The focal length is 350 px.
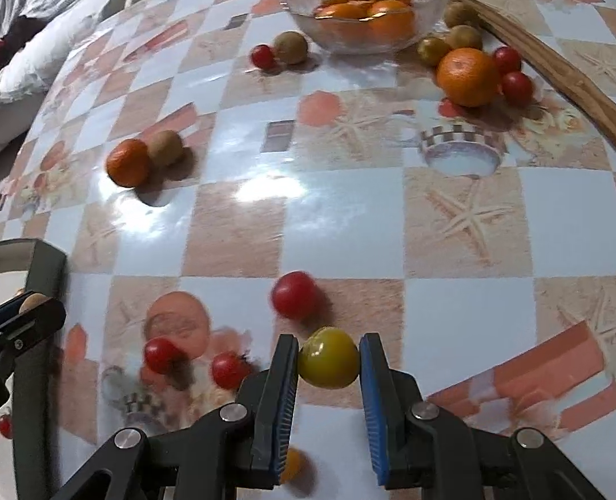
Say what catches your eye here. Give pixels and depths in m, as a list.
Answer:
- red tomato (296, 294): 0.162 m
- yellow-green fruit (328, 357): 0.105 m
- long wooden stick (615, 136): 0.140 m

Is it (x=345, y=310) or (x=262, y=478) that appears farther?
(x=345, y=310)

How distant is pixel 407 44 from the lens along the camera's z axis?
20.0 centimetres

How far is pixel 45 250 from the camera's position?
0.768ft

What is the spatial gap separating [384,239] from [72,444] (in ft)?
0.89

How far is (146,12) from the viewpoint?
0.38 meters

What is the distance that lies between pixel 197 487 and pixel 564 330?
0.17m

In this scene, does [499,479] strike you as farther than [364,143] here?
No

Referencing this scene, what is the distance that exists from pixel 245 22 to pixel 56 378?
0.36m

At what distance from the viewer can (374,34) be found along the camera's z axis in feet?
0.62

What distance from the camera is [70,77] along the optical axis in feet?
1.31

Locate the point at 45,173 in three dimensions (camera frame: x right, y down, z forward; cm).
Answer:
(-30.8, -9.0, 32.0)

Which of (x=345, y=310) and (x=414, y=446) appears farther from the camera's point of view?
(x=345, y=310)

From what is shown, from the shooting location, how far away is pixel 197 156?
23.7 centimetres

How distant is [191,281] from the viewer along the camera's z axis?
20.4 centimetres

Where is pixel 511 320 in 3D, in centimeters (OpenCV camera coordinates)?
(9.6, 3.3, 14.4)

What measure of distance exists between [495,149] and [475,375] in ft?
0.41

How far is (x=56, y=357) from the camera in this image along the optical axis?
0.23m
